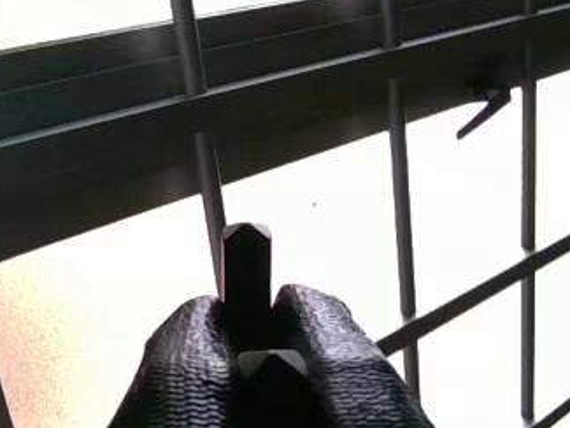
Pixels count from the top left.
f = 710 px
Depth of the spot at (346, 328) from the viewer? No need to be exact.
8 cm
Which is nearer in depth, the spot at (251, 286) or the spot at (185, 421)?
the spot at (185, 421)
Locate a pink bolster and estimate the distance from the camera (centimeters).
I don't see the pink bolster anywhere in the frame.
